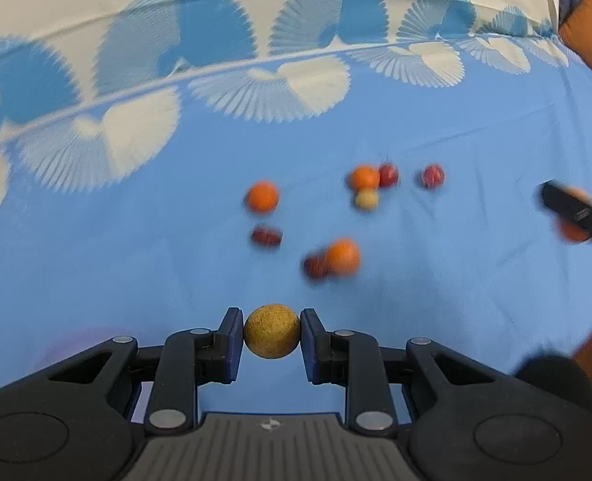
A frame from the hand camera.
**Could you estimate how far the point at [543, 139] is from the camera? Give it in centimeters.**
Around 53.4 centimeters

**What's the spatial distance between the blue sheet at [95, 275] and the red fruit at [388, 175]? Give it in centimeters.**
Around 37.9 centimeters

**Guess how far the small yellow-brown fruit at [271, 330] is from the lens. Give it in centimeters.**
Around 13.1 centimeters

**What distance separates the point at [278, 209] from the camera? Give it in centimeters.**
Around 41.8 centimeters

